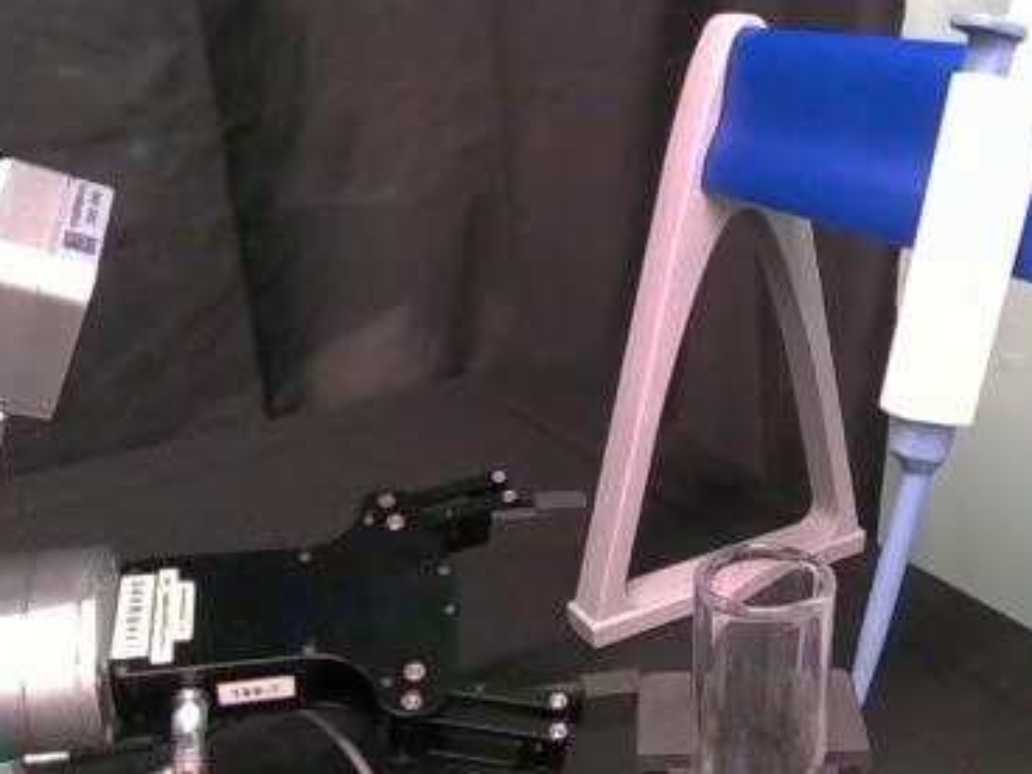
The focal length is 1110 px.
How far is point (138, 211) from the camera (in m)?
0.66
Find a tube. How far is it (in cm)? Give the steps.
Pixel: (786, 643)
Edges: (696, 737), (825, 741)
Size in pixels = √((825 − 696)² + (741 − 737)²) = 129 px
Physical size ≈ 1.6 cm
Distance = focal length × physical size / size in pixels = 1110 × 1.6 / 129 = 13.8 cm
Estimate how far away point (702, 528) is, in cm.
62.4
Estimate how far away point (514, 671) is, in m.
0.50
